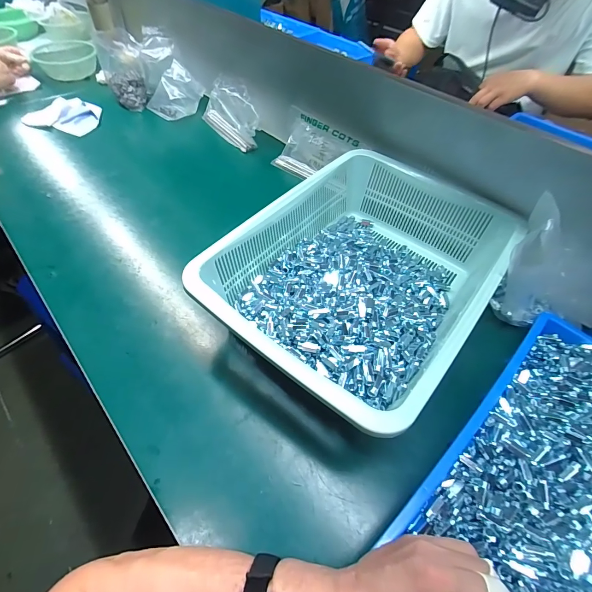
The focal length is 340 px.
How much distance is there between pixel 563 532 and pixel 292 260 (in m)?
0.45

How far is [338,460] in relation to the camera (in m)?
0.41

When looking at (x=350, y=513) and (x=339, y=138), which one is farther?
(x=339, y=138)

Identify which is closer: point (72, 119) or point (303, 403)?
point (303, 403)

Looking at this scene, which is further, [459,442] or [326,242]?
[326,242]

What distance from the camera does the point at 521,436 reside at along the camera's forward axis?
389mm

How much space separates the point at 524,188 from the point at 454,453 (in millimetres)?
472

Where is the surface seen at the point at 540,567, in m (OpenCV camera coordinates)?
(0.230, 0.255, 0.321)

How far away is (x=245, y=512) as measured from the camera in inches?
14.71

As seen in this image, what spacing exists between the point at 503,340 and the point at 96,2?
152.6 cm

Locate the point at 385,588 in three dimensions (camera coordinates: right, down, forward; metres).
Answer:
(0.068, 0.220, 0.256)

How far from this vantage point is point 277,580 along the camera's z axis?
28.0 centimetres

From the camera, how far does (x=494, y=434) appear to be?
0.40 metres

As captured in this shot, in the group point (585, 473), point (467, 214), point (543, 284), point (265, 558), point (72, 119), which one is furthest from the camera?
point (72, 119)

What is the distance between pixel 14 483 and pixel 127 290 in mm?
917

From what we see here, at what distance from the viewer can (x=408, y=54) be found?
1100mm

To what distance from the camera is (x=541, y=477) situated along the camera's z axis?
1.216ft

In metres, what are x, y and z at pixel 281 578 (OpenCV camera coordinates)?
(-0.012, 0.235, 0.281)

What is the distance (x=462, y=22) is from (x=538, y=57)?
9.22 inches

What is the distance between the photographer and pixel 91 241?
0.63m

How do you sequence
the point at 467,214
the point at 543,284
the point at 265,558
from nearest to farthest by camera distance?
the point at 265,558 → the point at 543,284 → the point at 467,214

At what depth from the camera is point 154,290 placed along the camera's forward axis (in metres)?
0.56

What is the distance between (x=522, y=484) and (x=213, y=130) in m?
0.94
